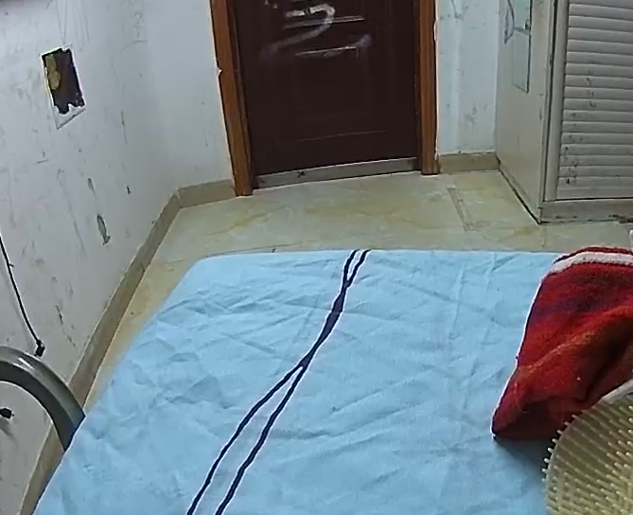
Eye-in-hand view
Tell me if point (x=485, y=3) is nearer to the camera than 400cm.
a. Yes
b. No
a
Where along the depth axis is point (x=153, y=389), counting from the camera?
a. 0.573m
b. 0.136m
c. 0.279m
c
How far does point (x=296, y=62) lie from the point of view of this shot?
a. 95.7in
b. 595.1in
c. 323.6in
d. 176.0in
a
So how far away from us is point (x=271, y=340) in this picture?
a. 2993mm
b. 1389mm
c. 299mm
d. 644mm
c
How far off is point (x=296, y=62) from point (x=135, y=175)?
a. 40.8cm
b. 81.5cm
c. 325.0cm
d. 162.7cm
b
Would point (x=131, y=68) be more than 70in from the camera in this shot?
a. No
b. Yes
b
